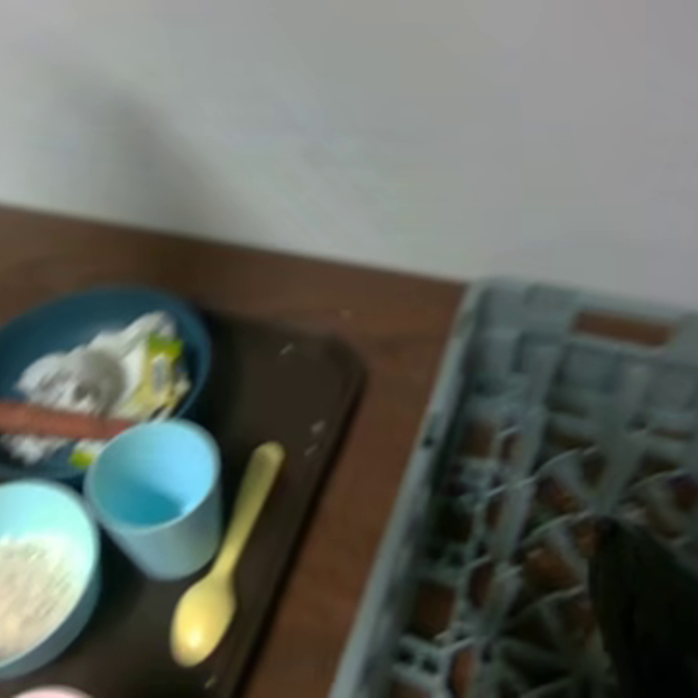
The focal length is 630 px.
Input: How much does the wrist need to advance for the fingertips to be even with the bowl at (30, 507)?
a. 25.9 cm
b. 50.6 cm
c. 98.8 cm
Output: a
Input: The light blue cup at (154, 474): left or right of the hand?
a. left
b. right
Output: a
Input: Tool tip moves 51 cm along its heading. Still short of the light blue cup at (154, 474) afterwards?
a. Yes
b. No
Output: b
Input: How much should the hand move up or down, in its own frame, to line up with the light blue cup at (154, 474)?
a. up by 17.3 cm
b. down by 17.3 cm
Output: b
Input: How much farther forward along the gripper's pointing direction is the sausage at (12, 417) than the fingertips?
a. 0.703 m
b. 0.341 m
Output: b
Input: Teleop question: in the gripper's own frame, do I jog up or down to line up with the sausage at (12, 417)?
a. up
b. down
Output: b
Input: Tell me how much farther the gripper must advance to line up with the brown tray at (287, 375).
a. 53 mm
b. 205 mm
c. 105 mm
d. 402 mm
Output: d
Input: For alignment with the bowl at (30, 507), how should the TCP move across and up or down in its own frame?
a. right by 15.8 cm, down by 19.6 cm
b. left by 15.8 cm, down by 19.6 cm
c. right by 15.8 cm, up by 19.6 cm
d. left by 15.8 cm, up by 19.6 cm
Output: b
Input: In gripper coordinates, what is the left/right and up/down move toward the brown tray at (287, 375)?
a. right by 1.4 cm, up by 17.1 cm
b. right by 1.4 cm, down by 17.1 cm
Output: b
